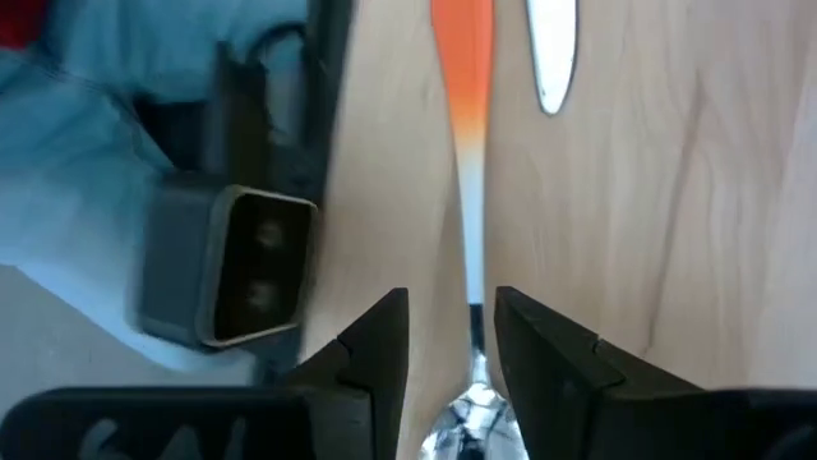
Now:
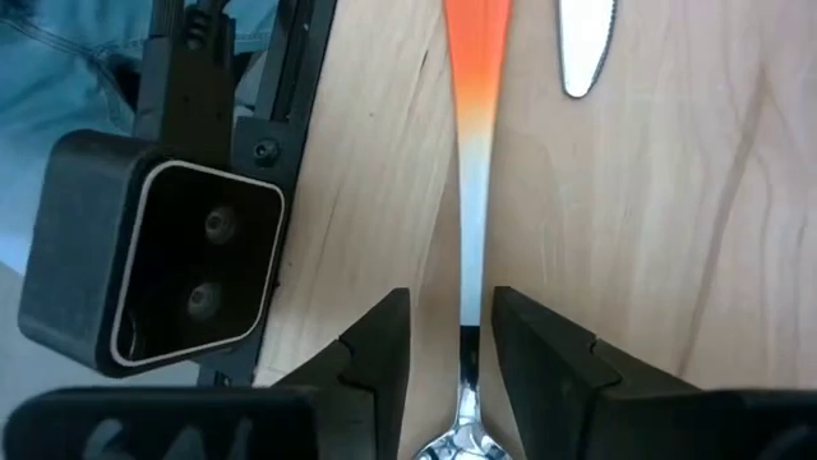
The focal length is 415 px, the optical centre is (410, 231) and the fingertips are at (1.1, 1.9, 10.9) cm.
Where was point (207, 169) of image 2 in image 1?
[266, 193]
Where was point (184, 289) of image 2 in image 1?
[243, 287]
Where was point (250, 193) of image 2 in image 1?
[293, 207]
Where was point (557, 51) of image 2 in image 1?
[533, 79]
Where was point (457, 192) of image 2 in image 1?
[458, 196]
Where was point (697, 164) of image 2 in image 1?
[651, 163]
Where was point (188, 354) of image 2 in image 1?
[257, 336]
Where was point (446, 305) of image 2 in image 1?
[455, 288]
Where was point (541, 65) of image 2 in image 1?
[522, 90]
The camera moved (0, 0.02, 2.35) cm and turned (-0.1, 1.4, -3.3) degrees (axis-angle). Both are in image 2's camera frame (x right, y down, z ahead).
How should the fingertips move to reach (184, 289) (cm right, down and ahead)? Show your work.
Same point in image 1: (243, 287)
Lens distortion: small
With the camera's turn undone = (243, 287) rotated by (0.1, -1.4, 3.3) degrees = (228, 277)
Shift in x = 228 - 184 = 44 px
Pixels from centre = 228 - 410 = -182 px
Depth = (focal length · move right - pixels from centre · move ahead) / shift = (415 · 0 - (-182) · 2.35) / 44 = (0 - (-427.7)) / 44 = 427.7 / 44 = 9.7 cm
Right of the camera = (x - centre x) · depth / focal length = (184 - 410) · 9.7 / 415 = -5.3 cm
Down from the camera = (y - centre y) · depth / focal length = (289 - 231) · 9.7 / 415 = 1.4 cm
From the fingertips = (right, down, depth) - fingertips = (-5.3, 1.4, 9.7) - (1.1, 1.9, 10.9) = (-6.4, -0.5, -1.2) cm
Would the fingertips close on that exact spot? no
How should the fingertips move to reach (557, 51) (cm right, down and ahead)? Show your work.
Same point in image 1: (533, 79)
Lens distortion: small
With the camera's turn undone = (533, 79) rotated by (0.1, -1.4, 3.3) degrees = (531, 86)
Shift in y = 86 - 51 = 35 px
Pixels from centre = 86 - 231 = -145 px
Depth = (focal length · move down - pixels from centre · move ahead) / shift = (415 · 0.02 - (-145) · 2.35) / 35 = (8.3 - (-340.75)) / 35 = 349.05 / 35 = 10.0 cm
Right of the camera = (x - centre x) · depth / focal length = (557 - 410) · 10.0 / 415 = 3.5 cm
Down from the camera = (y - centre y) · depth / focal length = (51 - 231) · 10.0 / 415 = -4.3 cm
From the fingertips = (right, down, depth) - fingertips = (3.5, -4.3, 10.0) - (1.1, 1.9, 10.9) = (2.4, -6.2, -0.9) cm
Would the fingertips close on that exact spot? no
